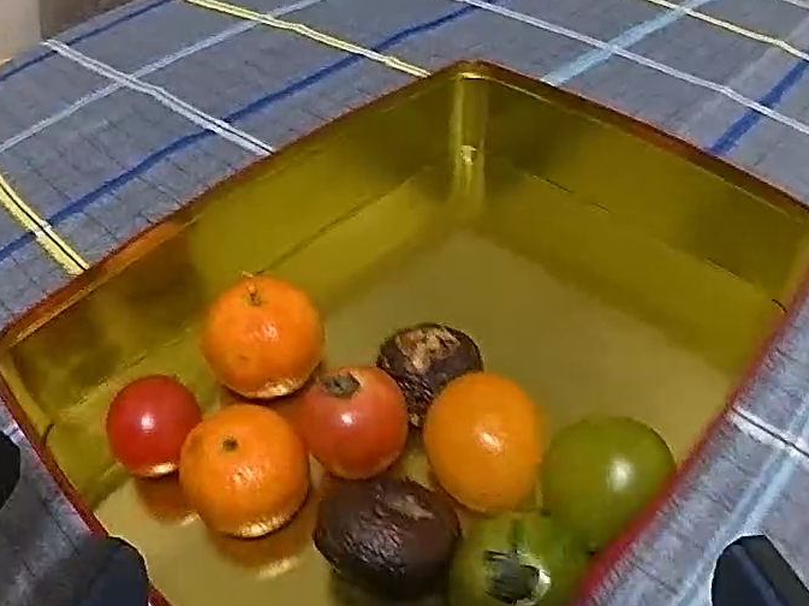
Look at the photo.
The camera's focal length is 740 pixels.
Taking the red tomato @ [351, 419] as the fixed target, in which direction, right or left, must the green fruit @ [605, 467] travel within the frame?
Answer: left
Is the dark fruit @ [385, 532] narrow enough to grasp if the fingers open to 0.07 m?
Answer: yes
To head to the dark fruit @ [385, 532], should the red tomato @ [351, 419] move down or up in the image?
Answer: down
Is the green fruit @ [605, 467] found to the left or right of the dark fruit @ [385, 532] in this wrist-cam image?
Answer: right
